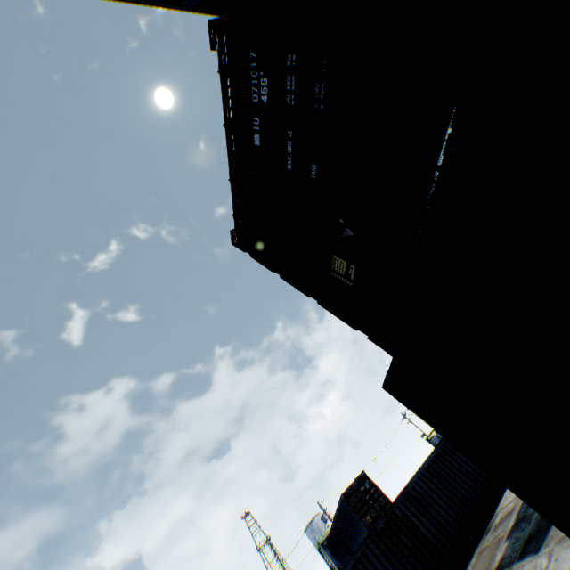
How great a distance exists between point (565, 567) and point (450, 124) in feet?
27.9

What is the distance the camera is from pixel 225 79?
3.24m

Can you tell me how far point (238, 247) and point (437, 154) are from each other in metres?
3.06

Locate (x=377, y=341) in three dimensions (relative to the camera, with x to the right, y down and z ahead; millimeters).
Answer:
(888, 545, 2746)

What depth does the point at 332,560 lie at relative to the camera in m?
46.4

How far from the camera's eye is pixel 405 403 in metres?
2.38

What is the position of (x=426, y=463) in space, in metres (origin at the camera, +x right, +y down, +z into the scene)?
(6.92, 8.75, 13.97)

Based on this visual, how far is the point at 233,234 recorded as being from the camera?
430 cm

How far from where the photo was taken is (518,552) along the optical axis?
7.63m

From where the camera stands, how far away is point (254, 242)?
4.07 meters

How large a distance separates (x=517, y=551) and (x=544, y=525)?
4.10ft

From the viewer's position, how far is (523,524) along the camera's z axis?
8609mm

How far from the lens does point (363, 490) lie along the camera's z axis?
20734 mm

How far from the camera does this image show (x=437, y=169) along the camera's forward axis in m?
1.80

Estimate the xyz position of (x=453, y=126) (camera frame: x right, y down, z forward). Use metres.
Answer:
(1.01, -0.95, 1.70)
